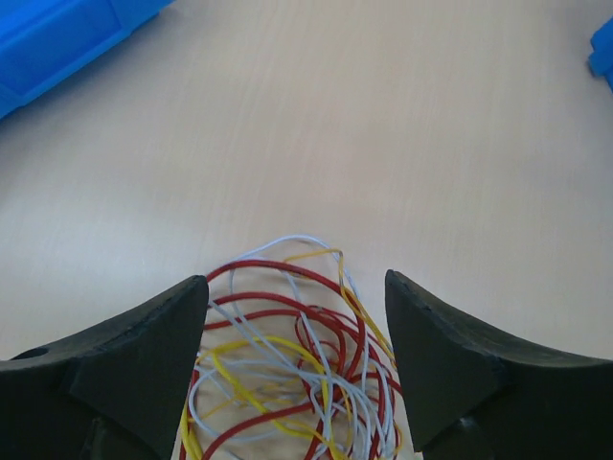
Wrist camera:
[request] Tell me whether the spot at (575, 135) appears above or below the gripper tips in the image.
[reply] Above.
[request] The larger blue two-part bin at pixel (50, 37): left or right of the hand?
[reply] Left.
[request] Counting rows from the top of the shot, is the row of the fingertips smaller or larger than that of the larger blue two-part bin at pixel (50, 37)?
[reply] Larger.
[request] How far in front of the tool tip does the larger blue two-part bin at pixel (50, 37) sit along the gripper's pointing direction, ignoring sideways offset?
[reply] About 11.0 centimetres.
